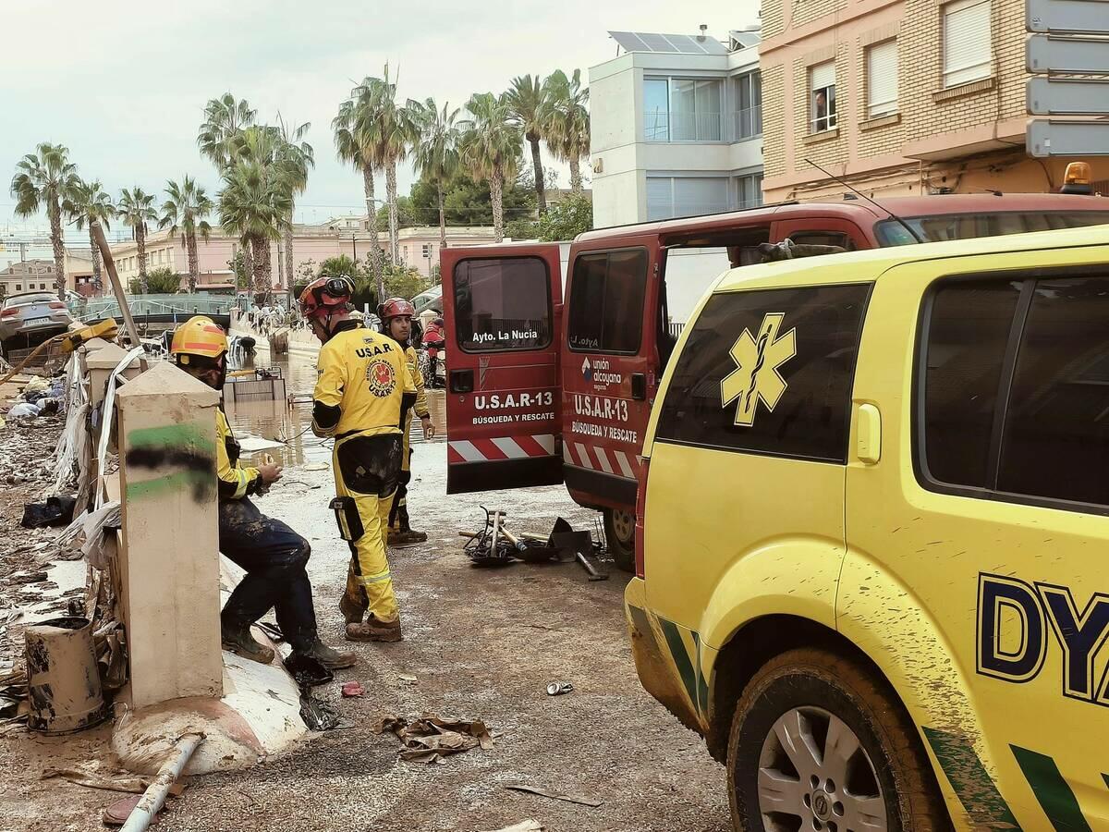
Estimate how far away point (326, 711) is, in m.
5.316
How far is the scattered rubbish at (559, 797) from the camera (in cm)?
440.6
